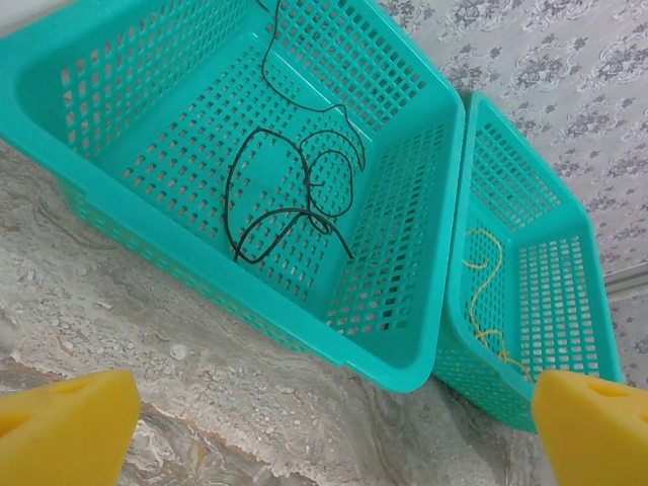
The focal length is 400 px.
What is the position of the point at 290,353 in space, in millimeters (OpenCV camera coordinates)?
(-30, 84, 304)

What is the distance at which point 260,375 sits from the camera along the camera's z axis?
0.283m

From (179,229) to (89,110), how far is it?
111 millimetres

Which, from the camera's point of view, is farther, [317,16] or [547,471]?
[547,471]

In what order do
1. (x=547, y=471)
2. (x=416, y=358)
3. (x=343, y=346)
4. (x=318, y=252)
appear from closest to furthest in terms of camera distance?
1. (x=343, y=346)
2. (x=416, y=358)
3. (x=318, y=252)
4. (x=547, y=471)

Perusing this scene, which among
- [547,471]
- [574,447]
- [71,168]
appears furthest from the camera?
[547,471]

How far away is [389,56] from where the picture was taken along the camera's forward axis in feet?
1.366

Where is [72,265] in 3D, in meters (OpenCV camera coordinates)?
(-0.154, 0.013, 0.237)

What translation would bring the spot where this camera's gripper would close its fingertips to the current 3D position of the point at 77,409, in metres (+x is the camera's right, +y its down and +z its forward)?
(-0.049, -0.004, -0.019)

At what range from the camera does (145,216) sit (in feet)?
0.546

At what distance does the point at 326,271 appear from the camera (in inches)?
13.89

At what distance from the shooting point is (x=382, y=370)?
213 mm

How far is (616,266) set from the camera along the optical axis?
78.1cm

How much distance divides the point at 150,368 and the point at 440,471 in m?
0.266

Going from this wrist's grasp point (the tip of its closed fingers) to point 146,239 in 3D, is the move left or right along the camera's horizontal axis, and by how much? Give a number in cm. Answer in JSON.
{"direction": "left", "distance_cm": 7.7}

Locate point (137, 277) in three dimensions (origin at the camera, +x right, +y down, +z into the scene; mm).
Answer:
(-125, 22, 257)

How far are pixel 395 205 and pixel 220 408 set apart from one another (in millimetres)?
224

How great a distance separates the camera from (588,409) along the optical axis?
0.247 feet

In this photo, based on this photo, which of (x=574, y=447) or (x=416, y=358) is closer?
(x=574, y=447)

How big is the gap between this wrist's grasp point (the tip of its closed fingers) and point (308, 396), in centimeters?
22.2

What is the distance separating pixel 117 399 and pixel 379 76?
41.8 centimetres

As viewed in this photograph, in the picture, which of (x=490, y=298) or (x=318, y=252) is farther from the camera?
(x=490, y=298)

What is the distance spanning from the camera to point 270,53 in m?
0.422

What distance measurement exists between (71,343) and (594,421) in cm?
24.6

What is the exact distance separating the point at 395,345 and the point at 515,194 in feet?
1.301

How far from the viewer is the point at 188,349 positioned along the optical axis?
0.260 meters

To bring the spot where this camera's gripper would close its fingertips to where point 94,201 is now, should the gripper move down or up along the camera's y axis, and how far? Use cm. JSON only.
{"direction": "up", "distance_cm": 5.2}
